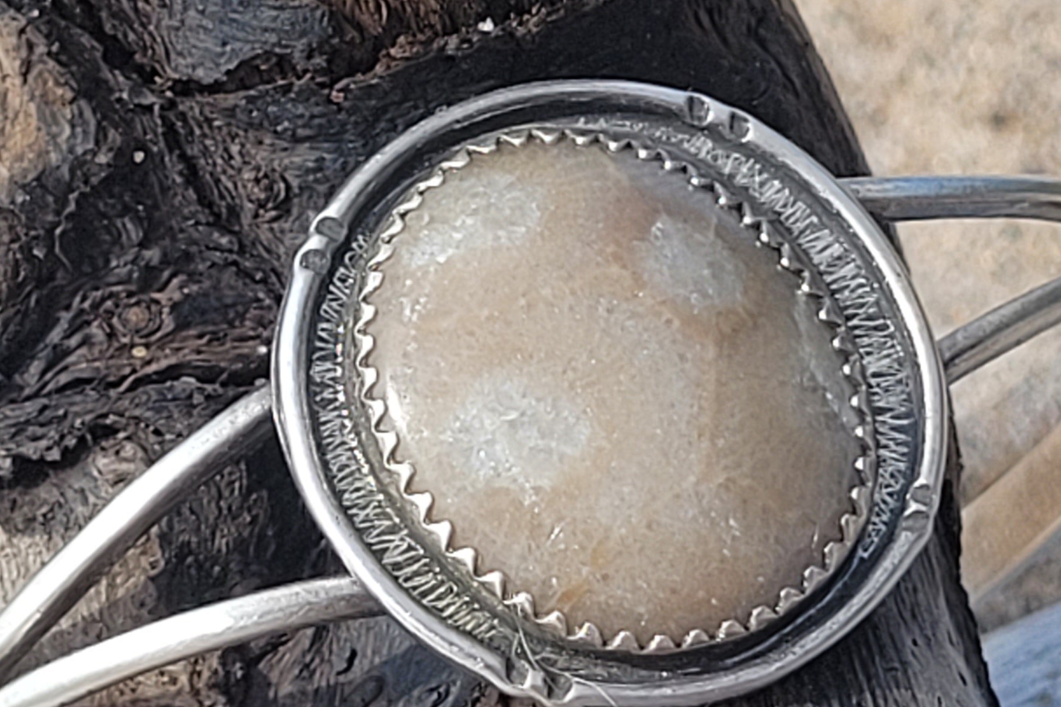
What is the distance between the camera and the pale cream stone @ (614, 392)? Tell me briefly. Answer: That's 10.6cm.
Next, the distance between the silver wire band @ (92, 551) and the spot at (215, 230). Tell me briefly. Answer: The distance is about 1.7cm.
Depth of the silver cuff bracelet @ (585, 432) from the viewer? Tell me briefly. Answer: 10.6cm from the camera.
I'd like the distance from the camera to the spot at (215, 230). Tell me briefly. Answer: That's 11.9cm.
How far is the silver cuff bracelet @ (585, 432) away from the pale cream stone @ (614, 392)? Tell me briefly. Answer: Roughly 0.2cm.
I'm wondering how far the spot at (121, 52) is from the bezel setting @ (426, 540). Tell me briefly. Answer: They're about 2.6cm apart.
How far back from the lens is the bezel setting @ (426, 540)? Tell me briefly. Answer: 10.8cm from the camera.
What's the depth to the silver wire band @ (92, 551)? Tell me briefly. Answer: 10.8cm, roughly.
